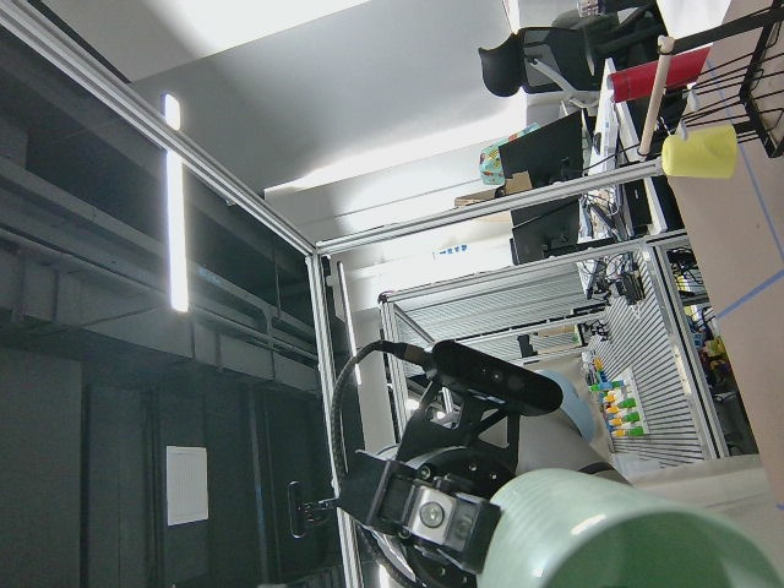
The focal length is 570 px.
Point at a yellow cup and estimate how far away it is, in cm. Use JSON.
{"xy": [706, 153], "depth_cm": 78.4}
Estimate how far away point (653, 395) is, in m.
2.274
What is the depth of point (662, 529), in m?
0.212
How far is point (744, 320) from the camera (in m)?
1.107
